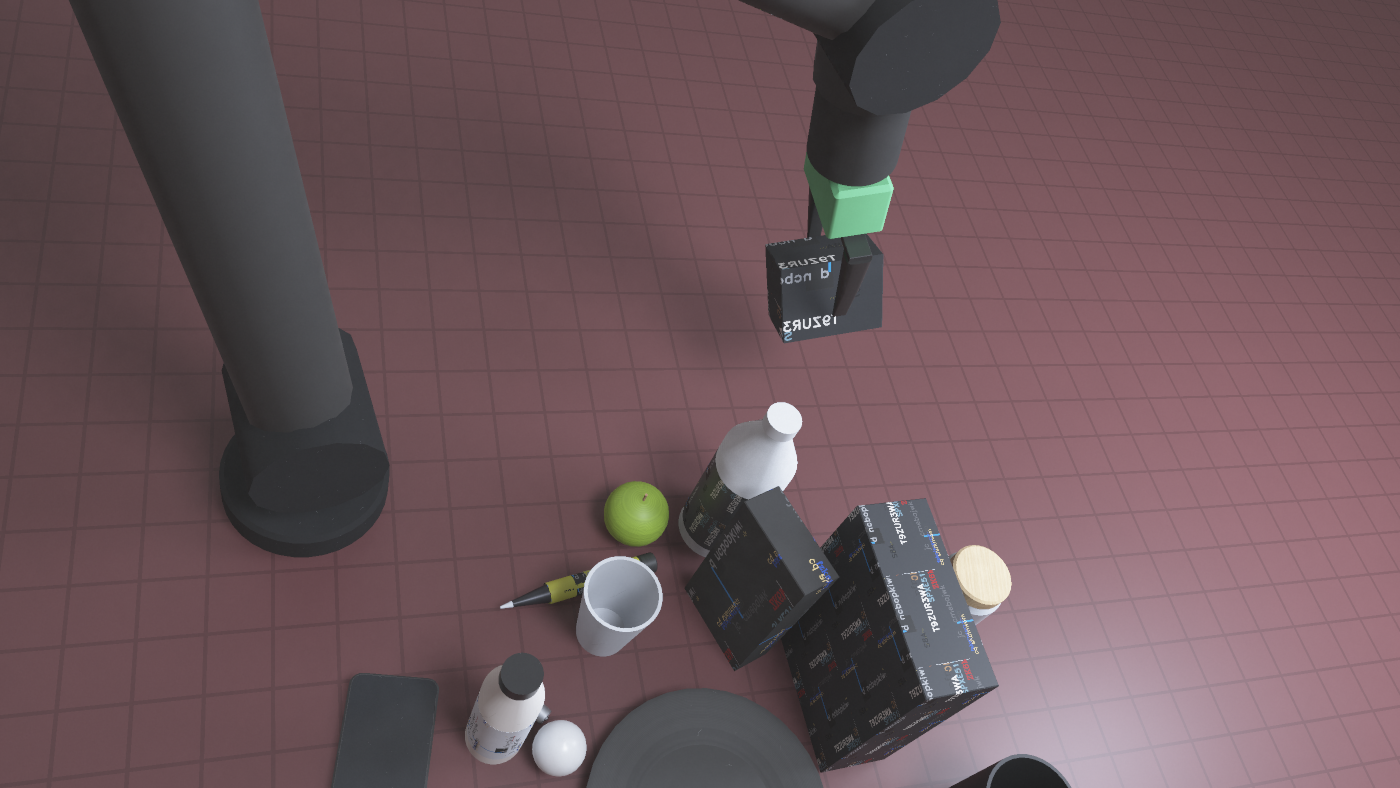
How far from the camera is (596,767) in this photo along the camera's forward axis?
0.861 meters

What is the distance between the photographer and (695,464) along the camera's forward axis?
3.491 ft

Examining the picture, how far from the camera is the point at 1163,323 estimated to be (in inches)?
54.56

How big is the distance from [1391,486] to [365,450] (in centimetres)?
123.5

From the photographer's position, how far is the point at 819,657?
917 millimetres

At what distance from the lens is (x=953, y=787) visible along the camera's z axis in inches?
36.56

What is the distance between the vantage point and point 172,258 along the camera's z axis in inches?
40.22

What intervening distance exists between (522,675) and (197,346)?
47.1cm

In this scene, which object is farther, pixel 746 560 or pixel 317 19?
pixel 317 19

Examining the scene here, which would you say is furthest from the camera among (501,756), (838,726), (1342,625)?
(1342,625)

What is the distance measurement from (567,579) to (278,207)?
17.69 inches

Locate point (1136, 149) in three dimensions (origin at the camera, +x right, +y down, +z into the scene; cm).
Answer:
(64.2, -36.0, 158.3)

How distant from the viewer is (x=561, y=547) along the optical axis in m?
0.974

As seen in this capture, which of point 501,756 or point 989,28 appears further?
point 501,756

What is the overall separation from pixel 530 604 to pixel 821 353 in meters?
0.447

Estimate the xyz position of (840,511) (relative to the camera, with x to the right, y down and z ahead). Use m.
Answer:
(0.141, 0.118, 1.083)

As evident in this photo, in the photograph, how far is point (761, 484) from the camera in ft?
2.947
